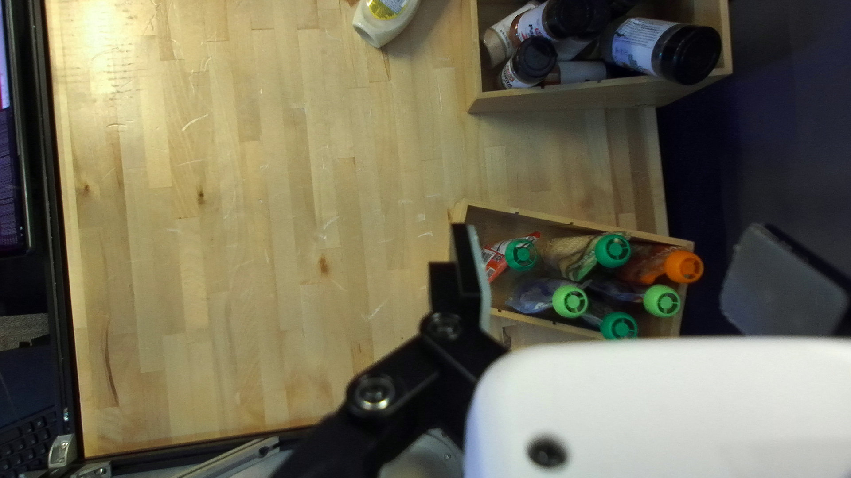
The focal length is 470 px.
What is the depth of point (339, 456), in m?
0.090
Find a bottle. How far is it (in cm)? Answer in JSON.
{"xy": [669, 50], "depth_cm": 45.4}
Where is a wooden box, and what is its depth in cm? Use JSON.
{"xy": [634, 92], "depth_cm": 55.7}
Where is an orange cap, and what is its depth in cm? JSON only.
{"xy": [684, 264], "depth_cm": 45.0}
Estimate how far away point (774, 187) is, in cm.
64.3
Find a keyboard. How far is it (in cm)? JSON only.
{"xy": [28, 437], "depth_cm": 55.8}
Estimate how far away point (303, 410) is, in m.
0.584
